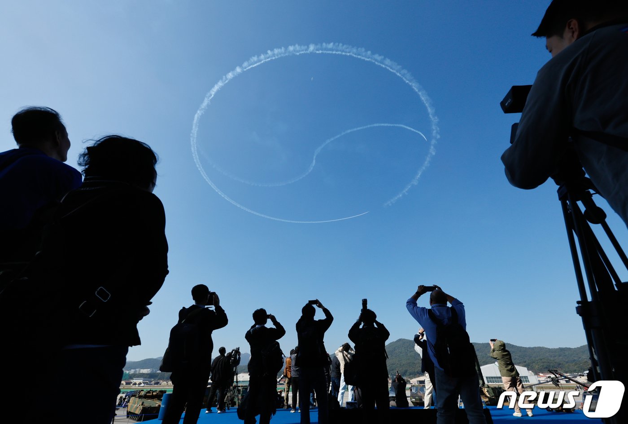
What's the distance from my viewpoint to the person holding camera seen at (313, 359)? 15.1 feet.
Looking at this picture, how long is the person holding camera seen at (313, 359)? 5.3 feet.
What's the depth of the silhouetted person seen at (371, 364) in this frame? 15.2 feet.
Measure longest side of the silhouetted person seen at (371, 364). 4.8 feet.
